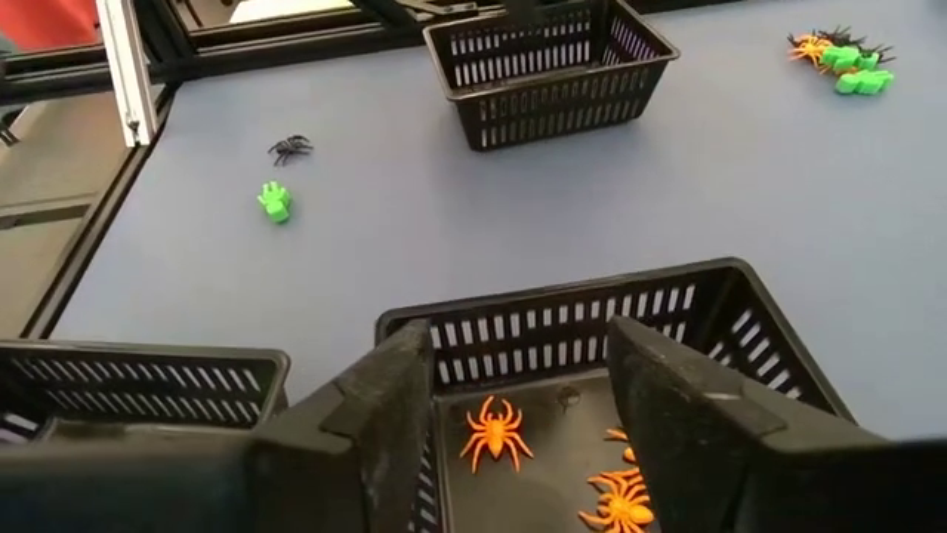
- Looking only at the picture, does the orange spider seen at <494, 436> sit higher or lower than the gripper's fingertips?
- lower
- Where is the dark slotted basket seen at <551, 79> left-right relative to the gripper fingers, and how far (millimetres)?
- 38mm to the right
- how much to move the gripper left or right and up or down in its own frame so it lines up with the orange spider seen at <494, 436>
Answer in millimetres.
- 1mm to the left, then 87mm down
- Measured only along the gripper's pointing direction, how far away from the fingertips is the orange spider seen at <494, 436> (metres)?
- 0.075m
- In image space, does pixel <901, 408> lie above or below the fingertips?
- below
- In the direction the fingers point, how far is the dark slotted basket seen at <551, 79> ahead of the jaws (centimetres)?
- 22.8cm
